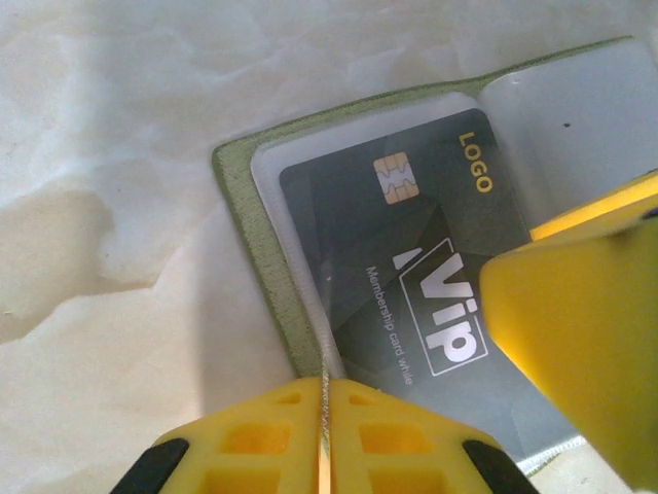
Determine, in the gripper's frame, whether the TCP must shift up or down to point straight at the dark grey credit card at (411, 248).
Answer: up
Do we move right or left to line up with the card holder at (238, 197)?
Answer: left
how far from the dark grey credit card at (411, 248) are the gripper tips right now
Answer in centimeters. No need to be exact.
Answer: 4
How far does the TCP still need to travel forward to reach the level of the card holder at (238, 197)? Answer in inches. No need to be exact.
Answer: 1
